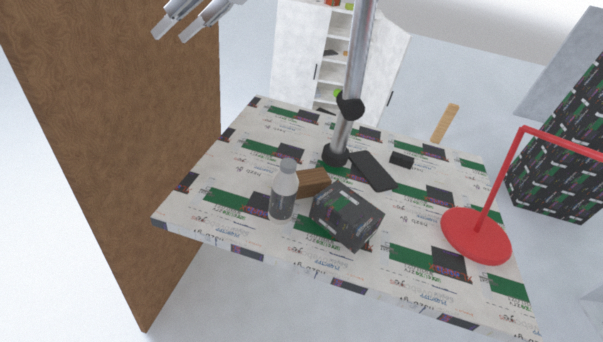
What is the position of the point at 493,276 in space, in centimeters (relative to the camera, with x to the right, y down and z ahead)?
(38.5, 21.1, 60.4)

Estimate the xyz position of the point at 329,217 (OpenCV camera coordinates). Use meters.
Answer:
(0.055, 0.092, 0.596)

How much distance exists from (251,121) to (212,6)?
0.379 m

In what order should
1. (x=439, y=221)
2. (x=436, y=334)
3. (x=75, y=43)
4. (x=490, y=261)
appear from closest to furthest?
(x=75, y=43), (x=490, y=261), (x=439, y=221), (x=436, y=334)

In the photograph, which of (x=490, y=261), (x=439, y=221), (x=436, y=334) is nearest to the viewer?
(x=490, y=261)

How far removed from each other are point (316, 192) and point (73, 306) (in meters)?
1.003

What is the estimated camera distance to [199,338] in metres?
1.043

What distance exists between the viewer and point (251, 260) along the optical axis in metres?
1.294

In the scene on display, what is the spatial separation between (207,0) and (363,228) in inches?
28.10

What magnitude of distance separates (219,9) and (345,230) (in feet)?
1.500

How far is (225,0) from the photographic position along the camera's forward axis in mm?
514

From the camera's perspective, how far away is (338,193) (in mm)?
619

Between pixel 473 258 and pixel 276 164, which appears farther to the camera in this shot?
pixel 276 164

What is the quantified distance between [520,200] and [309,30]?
5.305ft

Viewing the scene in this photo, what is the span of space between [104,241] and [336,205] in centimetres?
52.9

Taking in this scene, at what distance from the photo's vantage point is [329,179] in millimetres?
676

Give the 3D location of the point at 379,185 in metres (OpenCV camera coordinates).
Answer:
(0.192, 0.036, 0.743)

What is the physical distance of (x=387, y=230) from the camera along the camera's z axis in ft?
2.134

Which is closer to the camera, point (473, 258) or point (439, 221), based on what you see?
point (473, 258)

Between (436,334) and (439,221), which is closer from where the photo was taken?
(439,221)

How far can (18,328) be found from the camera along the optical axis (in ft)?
3.218

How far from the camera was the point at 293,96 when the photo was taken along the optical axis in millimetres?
2097

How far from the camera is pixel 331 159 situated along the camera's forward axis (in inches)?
30.08
